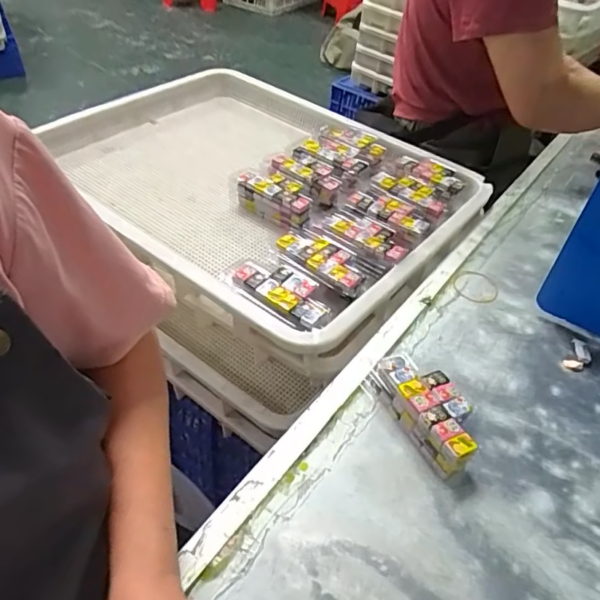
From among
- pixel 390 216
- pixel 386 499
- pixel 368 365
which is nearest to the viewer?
pixel 386 499

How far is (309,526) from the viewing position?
1.369 feet

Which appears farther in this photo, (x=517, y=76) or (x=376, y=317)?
(x=517, y=76)

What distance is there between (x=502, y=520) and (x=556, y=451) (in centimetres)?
10.1

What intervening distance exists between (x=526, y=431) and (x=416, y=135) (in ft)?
2.30

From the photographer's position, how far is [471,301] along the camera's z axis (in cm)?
63.7

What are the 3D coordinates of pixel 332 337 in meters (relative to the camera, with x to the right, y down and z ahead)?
(0.036, 0.042, 0.557)

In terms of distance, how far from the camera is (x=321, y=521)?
42.2cm

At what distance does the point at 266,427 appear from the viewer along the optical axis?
618mm

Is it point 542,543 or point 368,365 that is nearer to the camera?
point 542,543

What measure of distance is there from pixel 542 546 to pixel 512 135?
2.476 ft

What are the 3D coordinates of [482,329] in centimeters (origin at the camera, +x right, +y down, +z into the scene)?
(21.9, 3.5, 60.2)

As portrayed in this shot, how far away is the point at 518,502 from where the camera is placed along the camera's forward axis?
44.5cm

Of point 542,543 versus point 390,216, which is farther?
point 390,216

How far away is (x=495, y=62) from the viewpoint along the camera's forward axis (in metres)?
0.82

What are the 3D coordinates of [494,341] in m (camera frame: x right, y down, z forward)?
(0.228, 0.049, 0.585)

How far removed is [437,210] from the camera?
2.432ft

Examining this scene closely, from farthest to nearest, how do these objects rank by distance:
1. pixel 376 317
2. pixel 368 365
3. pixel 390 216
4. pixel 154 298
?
pixel 390 216, pixel 376 317, pixel 368 365, pixel 154 298

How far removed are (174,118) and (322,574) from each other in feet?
2.92

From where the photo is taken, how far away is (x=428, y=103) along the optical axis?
96.4 centimetres

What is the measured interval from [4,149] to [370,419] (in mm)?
385

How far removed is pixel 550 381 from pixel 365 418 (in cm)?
21.7

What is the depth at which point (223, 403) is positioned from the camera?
0.69 metres
